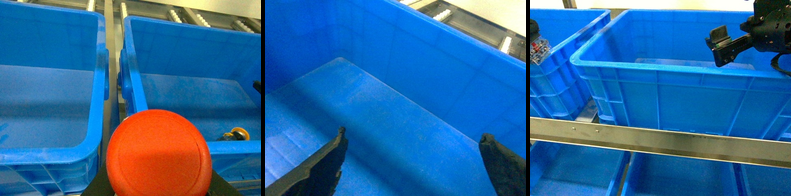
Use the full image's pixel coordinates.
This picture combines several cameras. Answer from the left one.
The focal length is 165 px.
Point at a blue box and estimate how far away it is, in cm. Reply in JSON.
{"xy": [134, 85], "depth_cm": 22.2}
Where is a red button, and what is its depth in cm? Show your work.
Position in the image: (159, 152)
Opposite edges: (107, 152), (209, 152)
Apparent size = 209 - 107 = 102 px
Physical size ≈ 3.9 cm
Distance = focal length · physical size / apparent size = 165 · 3.9 / 102 = 6.3 cm
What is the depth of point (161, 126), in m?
0.064
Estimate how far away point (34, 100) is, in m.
0.373
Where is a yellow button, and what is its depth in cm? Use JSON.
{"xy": [238, 134], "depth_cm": 36.2}
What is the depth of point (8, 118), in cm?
33.6
